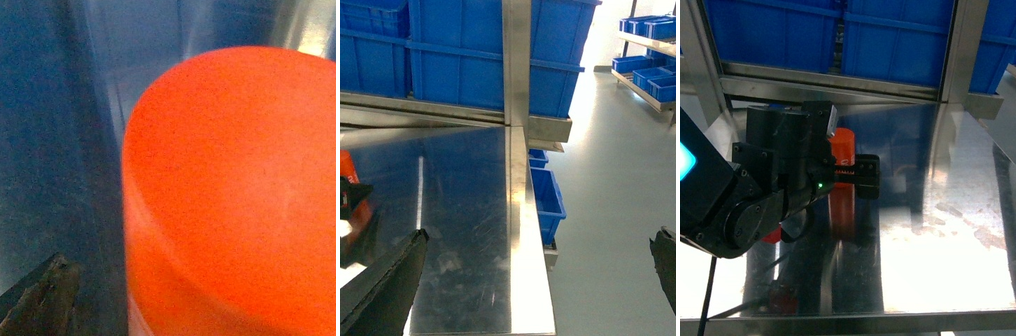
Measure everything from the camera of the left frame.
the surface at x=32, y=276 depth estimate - 83 millimetres
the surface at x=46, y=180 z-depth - 159 millimetres
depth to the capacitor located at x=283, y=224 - 45 millimetres
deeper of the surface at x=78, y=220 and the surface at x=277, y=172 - The surface at x=78, y=220
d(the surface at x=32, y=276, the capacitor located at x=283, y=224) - 62 millimetres
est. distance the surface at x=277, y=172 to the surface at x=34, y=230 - 116 millimetres
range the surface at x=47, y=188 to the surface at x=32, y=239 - 26 millimetres
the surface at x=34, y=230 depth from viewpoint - 141 millimetres
